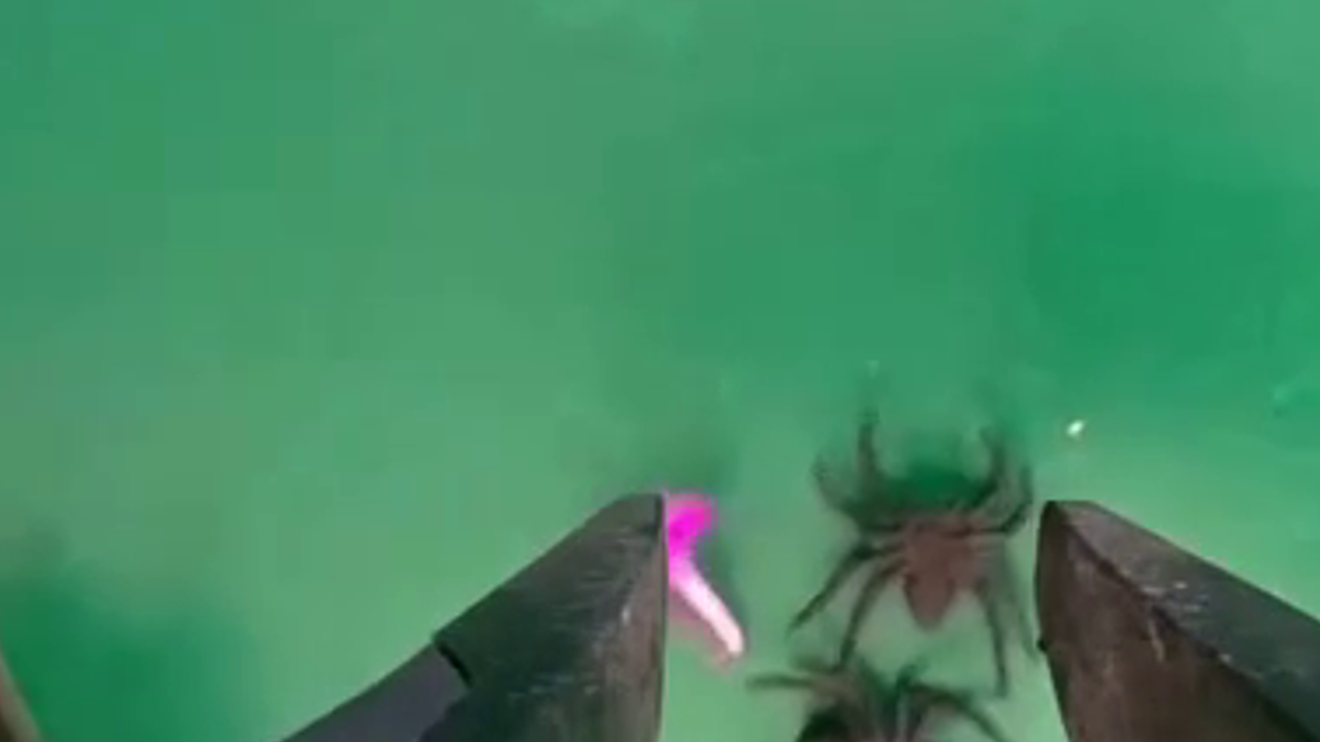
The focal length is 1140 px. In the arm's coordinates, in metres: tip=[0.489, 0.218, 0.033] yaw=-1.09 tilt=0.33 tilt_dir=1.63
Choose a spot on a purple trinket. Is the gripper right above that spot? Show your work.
Purple trinket: pixel (698, 582)
Spot straight below the gripper: (933, 489)
Gap right in the image ≈ -0.029 m
Gap up in the image ≈ -0.014 m
Image right, in the arm's axes = (cos(yaw), sin(yaw)) = (cos(-1.09), sin(-1.09)) = (0.462, -0.887)
Image up, in the arm's axes = (-sin(yaw), cos(yaw)) = (0.887, 0.462)
Move = gap right × image right + gap up × image up = -0.029 × (0.462, -0.887) + (-0.014) × (0.887, 0.462) = (-0.026, 0.019) m
Goal = tip + move = (0.489, 0.218) + (-0.026, 0.019) = (0.463, 0.237) m
Distance to move = √((-0.026)² + 0.019²) = 0.032 m
Lined up (within 0.02 m)? 0.032 ≥ 0.02, so no
